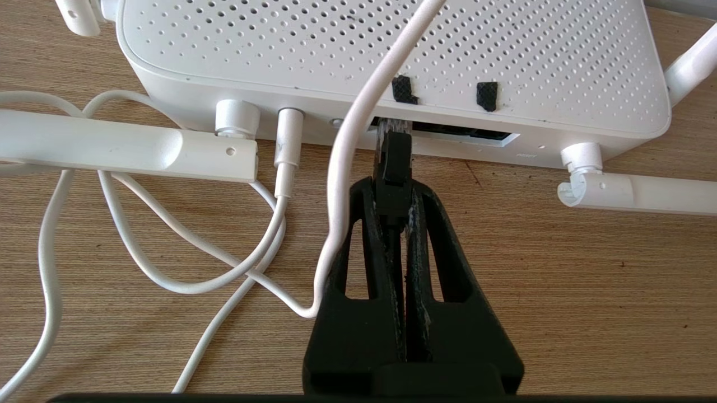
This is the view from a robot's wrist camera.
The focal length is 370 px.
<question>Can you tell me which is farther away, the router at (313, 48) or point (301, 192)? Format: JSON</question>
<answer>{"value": "point (301, 192)"}</answer>
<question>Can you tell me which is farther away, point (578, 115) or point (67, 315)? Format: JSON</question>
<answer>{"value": "point (578, 115)"}</answer>
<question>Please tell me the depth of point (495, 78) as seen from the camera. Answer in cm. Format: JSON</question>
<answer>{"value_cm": 15.9}</answer>
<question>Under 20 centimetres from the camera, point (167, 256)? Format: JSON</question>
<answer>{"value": true}</answer>
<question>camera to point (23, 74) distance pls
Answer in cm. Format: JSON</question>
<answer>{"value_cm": 15.8}</answer>
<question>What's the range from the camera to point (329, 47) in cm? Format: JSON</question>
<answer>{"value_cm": 14.4}</answer>
